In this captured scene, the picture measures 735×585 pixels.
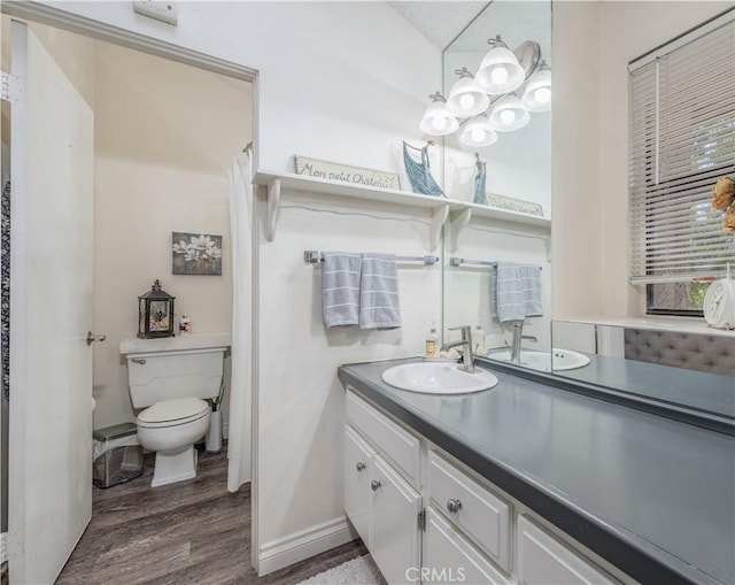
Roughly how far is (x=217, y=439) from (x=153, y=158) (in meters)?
2.14

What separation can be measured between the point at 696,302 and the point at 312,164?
153 cm

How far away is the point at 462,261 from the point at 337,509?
4.54 feet

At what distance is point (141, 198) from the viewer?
2.40 m

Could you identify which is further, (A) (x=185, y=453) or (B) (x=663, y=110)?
(A) (x=185, y=453)

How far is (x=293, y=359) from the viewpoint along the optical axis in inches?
58.3

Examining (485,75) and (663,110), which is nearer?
(663,110)

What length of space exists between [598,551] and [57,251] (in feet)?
6.22

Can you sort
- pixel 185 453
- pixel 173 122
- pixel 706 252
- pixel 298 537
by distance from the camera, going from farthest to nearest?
pixel 173 122 → pixel 185 453 → pixel 298 537 → pixel 706 252

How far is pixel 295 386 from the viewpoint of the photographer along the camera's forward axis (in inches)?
58.6

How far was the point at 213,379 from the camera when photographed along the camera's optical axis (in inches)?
93.6

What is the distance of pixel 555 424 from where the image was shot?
90 cm

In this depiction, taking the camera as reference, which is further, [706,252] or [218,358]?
[218,358]

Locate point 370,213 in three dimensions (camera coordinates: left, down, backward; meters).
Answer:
(-0.01, -0.39, -1.62)

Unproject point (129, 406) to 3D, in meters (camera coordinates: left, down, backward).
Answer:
(1.71, 0.82, -2.37)

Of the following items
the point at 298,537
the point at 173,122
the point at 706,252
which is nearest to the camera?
the point at 706,252

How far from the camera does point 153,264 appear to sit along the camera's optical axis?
2.44 meters

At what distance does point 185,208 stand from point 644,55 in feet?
9.17

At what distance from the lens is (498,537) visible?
2.35ft

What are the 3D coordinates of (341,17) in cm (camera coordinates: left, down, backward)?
(12, -132, -158)

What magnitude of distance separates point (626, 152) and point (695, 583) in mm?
1481

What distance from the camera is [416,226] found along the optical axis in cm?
174

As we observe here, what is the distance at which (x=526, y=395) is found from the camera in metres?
1.15
